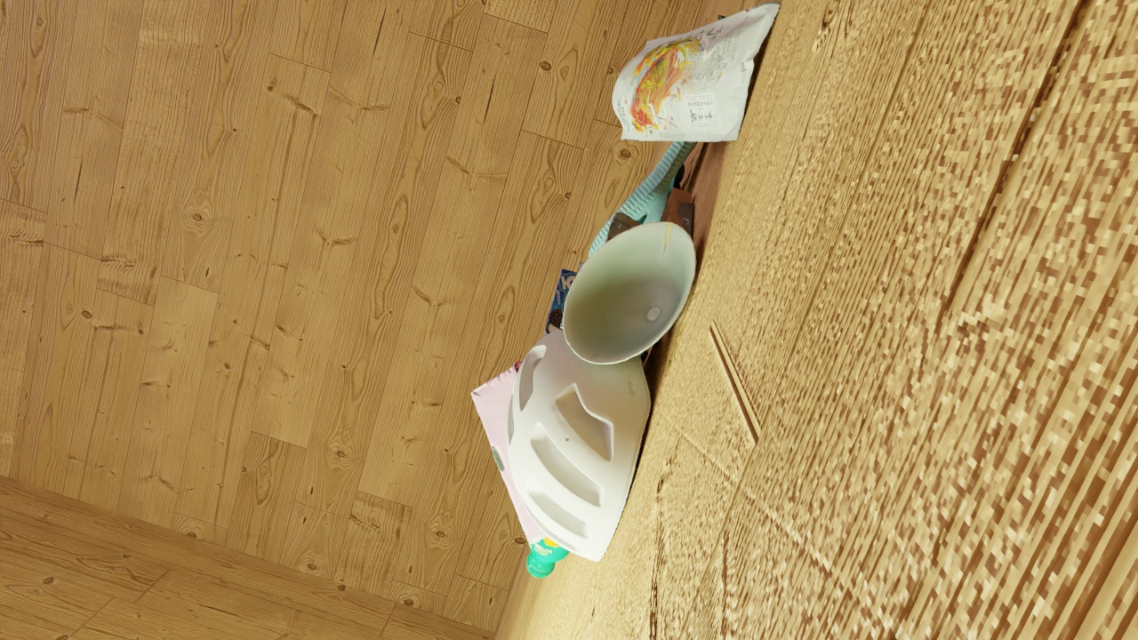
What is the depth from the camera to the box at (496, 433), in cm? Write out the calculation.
Opposite edges: (501, 372), (531, 544)
Actual size parallel to the image plane ≈ 23.7 cm
Size in the image = √((531 - 501)² + (544 - 372)²) = 175 px
Focal length ≈ 820 px
Depth = focal length · actual size / size in the image = 820 · 23.7 / 175 = 111.1 cm
